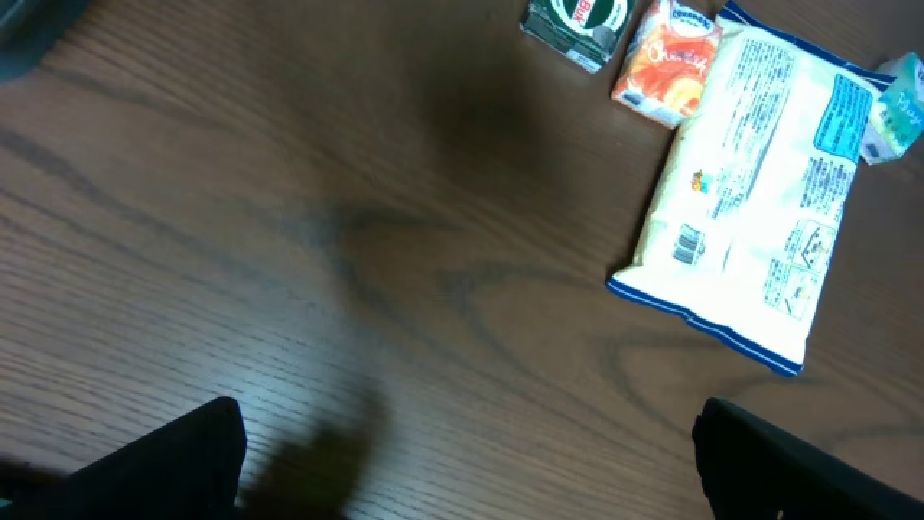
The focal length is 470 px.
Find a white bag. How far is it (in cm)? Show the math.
Position in the image: (726, 269)
Endpoints: (672, 152), (838, 221)
Apparent span = √((838 − 672)² + (221 − 152)²) = 180 px
Physical span ≈ 11.5 cm
Distance = focal length × physical span / apparent span = 470 × 11.5 / 180 = 30.0 cm
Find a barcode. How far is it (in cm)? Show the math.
Position in the image: (687, 244)
Endpoints: (684, 261), (694, 228)
Apparent span = √((694 − 684)² + (261 − 228)²) = 34 px
Physical span ≈ 2.2 cm
Distance = focal length × physical span / apparent span = 470 × 2.2 / 34 = 30.4 cm
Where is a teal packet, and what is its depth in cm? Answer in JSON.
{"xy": [579, 26], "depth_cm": 29.1}
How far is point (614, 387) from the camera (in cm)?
31.1
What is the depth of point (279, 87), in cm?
26.9
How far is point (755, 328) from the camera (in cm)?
29.8
